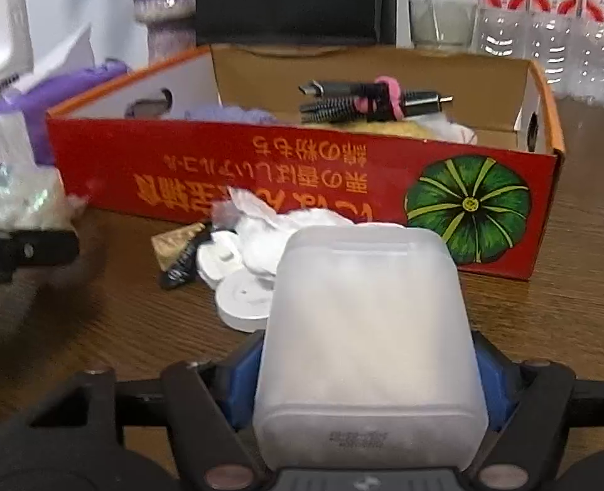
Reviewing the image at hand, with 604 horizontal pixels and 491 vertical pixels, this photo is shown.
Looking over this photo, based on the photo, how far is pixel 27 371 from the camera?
18.8 centimetres

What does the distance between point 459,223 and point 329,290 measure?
10.8 centimetres

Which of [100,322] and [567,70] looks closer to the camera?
[100,322]

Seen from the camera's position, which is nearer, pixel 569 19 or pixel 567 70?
pixel 569 19

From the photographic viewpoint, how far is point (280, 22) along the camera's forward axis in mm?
527

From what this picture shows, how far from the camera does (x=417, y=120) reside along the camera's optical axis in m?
0.260

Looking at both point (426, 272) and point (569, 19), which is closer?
point (426, 272)

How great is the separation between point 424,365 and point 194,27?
0.597 meters

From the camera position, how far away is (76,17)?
820 millimetres

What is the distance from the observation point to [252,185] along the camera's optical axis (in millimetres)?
243

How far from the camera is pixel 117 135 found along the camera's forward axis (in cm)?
26.2

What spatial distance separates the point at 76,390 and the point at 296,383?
4.8 centimetres

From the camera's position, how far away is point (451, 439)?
9.3 cm

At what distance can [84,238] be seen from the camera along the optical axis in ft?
0.929

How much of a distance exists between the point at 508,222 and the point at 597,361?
7.6 cm

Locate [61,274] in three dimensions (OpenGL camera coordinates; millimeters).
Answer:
(-143, -18, -251)

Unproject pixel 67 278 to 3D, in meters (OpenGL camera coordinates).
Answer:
(-0.138, -0.020, -0.248)

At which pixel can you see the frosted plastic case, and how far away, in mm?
(366, 329), 113 mm
